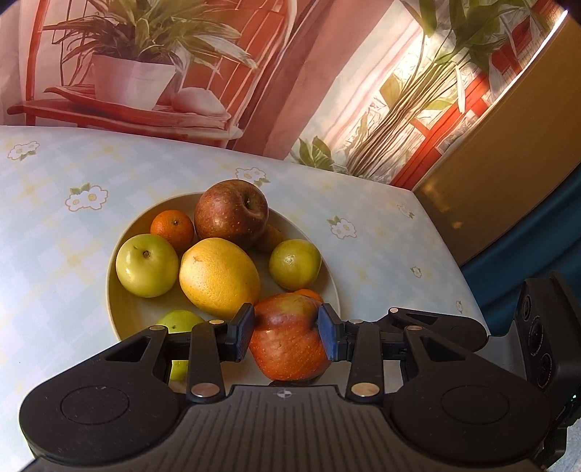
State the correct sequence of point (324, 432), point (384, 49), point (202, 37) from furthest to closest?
point (384, 49), point (202, 37), point (324, 432)

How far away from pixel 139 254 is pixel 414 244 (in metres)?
0.406

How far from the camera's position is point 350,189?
16.98 inches

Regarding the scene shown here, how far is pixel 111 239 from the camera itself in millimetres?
206

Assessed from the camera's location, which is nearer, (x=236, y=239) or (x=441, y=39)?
(x=236, y=239)

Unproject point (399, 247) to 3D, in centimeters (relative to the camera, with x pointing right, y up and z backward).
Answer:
(17.8, -0.5, -39.5)

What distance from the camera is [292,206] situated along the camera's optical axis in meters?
0.337

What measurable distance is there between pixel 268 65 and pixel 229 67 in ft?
0.200

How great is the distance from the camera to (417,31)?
315 millimetres

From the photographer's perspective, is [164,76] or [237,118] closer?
[164,76]

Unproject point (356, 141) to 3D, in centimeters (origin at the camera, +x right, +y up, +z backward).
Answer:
(15.1, 21.9, -53.3)

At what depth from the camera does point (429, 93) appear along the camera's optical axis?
431 millimetres

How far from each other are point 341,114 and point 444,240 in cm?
52.4

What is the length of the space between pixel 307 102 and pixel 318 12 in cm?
17.5

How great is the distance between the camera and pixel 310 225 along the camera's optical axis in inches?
13.05

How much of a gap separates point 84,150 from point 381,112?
20.06 inches

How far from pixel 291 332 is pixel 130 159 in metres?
0.261

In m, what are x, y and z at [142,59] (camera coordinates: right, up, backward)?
(-0.205, 0.268, -0.283)

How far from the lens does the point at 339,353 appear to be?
0.341ft

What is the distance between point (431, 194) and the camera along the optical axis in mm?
677

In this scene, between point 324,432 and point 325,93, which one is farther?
point 325,93

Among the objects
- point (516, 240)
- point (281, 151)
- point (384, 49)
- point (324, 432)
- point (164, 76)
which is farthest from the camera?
point (516, 240)

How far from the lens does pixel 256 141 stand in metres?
0.487
